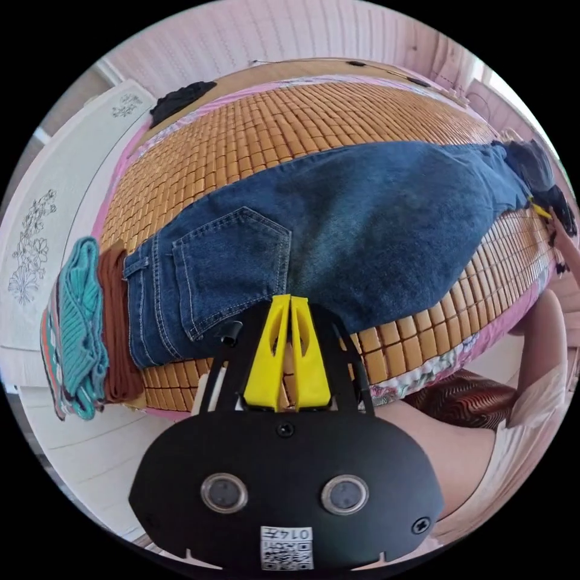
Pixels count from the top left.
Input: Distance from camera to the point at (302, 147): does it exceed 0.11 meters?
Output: yes
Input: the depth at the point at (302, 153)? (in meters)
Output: approx. 0.249 meters
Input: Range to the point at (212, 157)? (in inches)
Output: approx. 11.3 inches
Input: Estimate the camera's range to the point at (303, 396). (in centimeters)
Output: approx. 6.1 centimeters
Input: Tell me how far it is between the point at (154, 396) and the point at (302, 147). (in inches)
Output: approx. 22.2 inches
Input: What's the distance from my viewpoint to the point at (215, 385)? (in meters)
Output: approx. 0.064 meters
